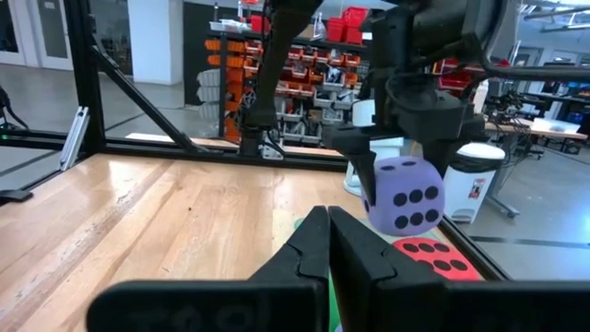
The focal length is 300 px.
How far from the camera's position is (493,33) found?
0.840ft

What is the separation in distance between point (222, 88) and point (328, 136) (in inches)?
96.30

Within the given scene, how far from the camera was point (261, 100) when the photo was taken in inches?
25.62

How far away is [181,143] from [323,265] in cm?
71.6

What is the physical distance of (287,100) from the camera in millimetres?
2325

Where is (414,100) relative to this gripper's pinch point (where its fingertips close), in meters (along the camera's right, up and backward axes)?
(0.111, 0.087, -0.195)

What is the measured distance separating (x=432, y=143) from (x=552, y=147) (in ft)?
18.50

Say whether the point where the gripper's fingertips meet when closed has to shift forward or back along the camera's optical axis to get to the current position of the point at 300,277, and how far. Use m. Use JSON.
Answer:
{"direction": "back", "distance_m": 0.051}

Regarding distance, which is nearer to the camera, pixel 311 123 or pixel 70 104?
pixel 311 123

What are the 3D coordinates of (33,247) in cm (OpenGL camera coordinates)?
(-34.0, -10.4, -37.9)

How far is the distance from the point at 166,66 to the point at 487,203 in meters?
4.85

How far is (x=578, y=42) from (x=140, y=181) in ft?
19.87

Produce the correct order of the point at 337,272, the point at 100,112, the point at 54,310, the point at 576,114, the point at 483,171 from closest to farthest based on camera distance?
1. the point at 337,272
2. the point at 54,310
3. the point at 100,112
4. the point at 483,171
5. the point at 576,114

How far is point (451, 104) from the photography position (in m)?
0.28

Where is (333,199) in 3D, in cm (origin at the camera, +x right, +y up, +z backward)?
(7.5, -6.7, -60.6)

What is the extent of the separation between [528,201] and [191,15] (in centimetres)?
417.3

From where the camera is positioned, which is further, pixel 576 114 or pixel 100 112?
pixel 576 114

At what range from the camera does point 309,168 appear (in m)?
0.74

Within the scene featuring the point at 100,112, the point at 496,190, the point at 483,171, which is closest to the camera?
the point at 100,112

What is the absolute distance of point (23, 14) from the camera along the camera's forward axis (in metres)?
4.35

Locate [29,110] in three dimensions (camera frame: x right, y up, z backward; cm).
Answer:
(-283.2, 60.2, -310.9)

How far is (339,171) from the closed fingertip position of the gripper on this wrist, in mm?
649

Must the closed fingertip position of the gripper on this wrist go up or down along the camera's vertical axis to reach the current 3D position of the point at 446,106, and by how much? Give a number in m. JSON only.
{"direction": "up", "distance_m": 0.076}

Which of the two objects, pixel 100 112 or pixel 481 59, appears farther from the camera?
pixel 100 112

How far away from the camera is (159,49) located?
187.76 inches

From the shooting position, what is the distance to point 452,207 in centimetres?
216.6

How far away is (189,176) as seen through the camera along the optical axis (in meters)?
0.63
